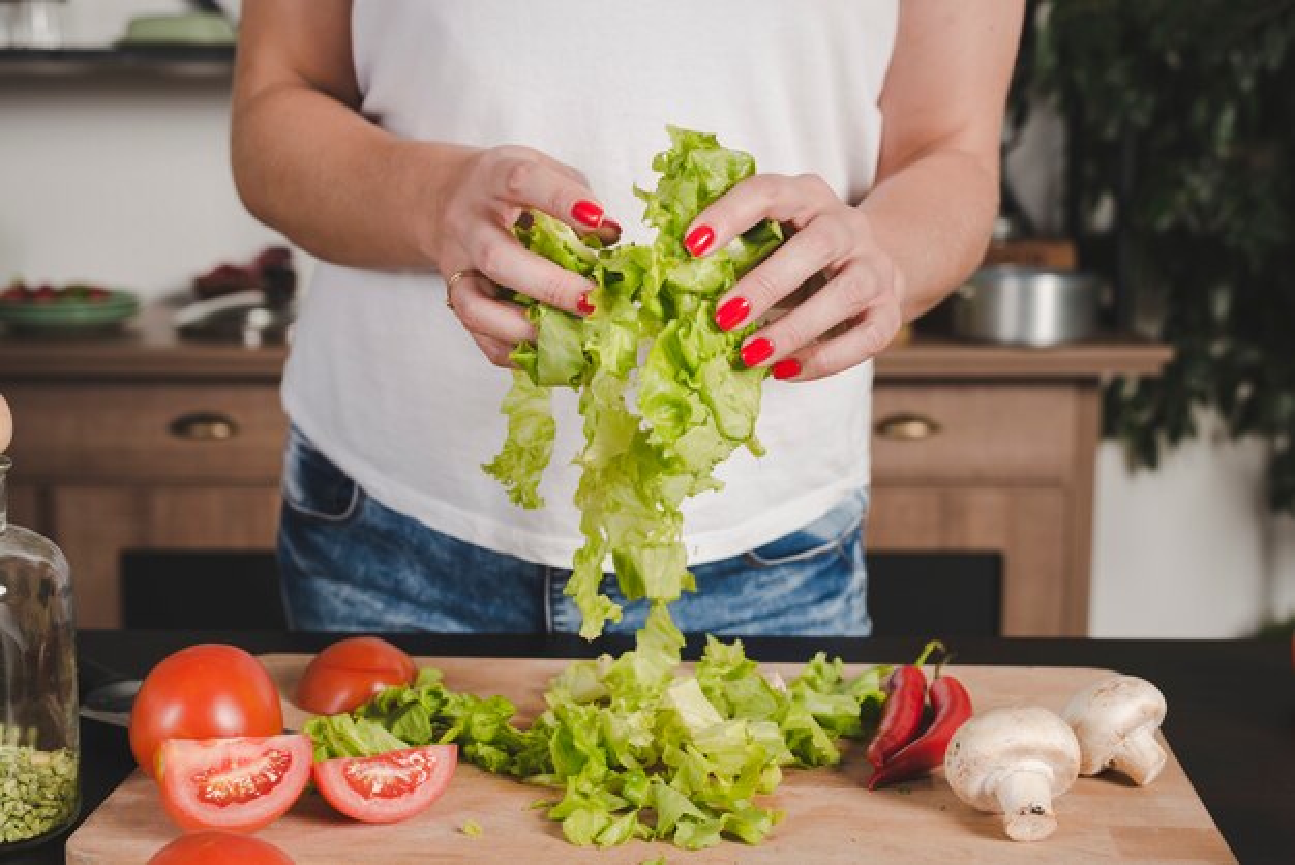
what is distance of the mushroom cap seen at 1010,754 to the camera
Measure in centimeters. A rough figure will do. ~125 cm
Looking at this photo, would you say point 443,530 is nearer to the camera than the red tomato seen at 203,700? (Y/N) N
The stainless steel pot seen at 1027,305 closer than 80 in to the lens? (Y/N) N
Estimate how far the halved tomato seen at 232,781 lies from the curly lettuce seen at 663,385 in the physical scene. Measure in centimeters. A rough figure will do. ~28 cm
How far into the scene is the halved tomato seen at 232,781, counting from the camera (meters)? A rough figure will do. ~1.25 m
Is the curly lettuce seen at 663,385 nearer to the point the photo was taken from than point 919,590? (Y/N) Y
